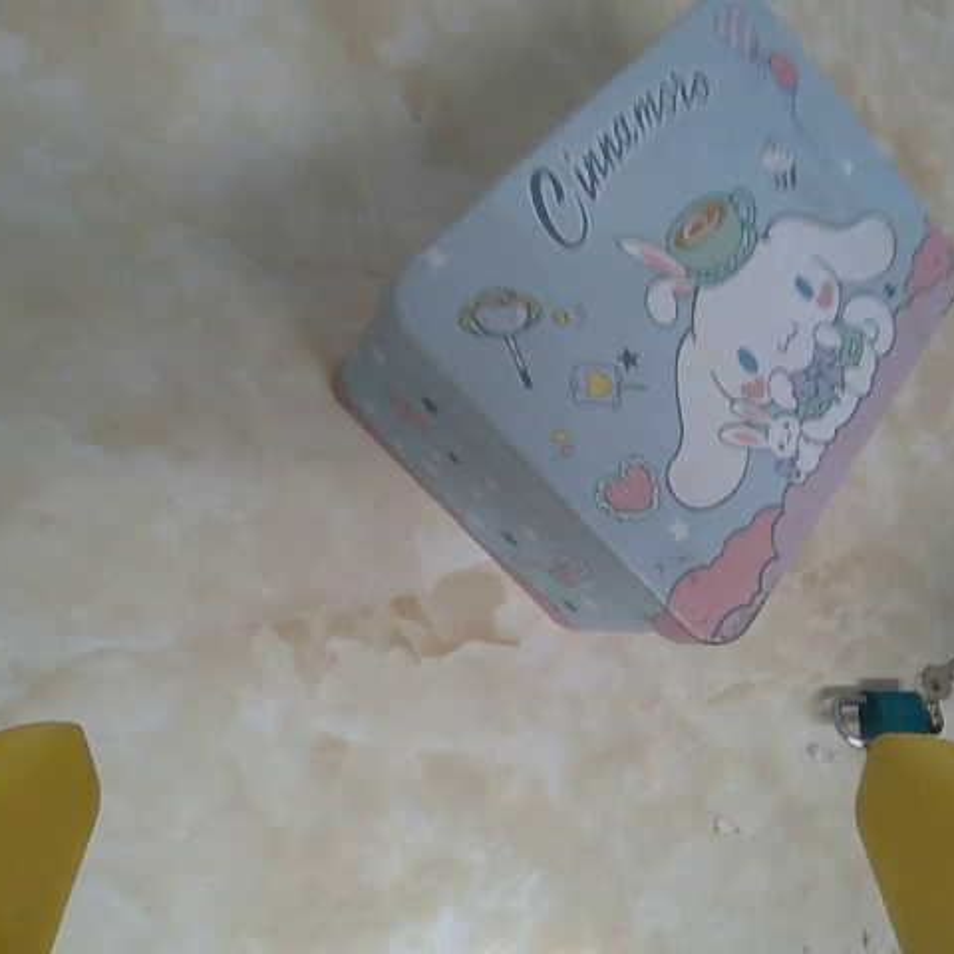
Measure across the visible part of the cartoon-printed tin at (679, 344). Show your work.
Actual size: about 18.3 cm
Endpoints: (481, 543), (878, 147)
Size in the image = sqrt((878 - 481)^2 + (543 - 147)^2) = 561 px
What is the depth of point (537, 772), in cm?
25.7
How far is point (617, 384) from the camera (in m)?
0.202
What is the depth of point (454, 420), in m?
0.202
